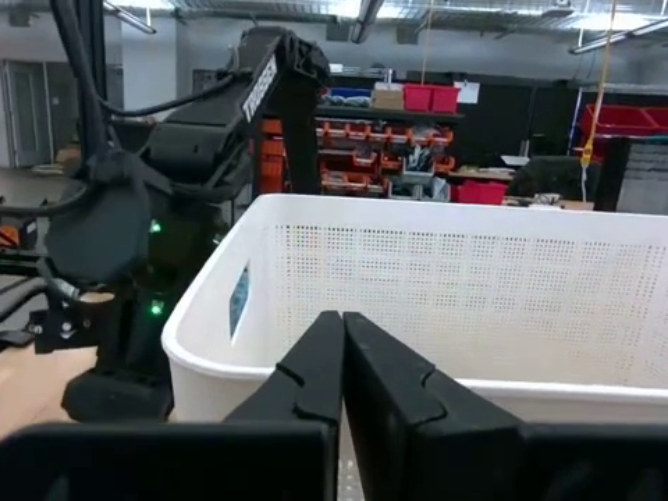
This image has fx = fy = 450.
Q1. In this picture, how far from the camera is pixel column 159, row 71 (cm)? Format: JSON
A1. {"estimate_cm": 462.7}

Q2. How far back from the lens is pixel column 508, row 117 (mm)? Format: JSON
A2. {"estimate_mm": 3686}

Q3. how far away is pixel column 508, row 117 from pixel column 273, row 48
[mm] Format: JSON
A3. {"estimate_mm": 3633}

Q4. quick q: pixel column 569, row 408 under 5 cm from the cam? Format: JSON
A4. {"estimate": false}

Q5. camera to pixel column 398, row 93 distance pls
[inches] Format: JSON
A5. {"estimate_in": 85.1}

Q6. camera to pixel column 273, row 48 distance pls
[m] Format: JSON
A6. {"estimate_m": 0.451}

